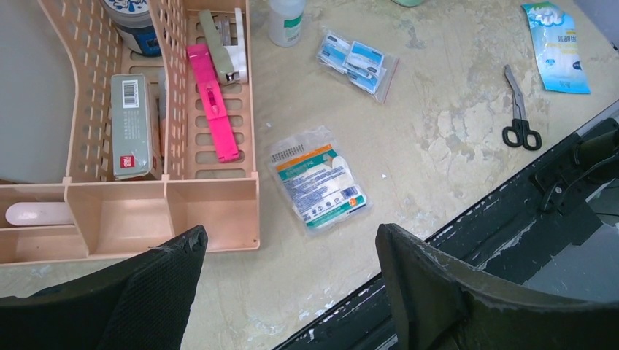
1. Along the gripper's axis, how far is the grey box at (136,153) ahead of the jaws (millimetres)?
146 millimetres.
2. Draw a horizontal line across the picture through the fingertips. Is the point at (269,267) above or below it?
Below.
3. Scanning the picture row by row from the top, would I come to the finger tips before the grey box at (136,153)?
No.
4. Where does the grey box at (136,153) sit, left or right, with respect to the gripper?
Left.
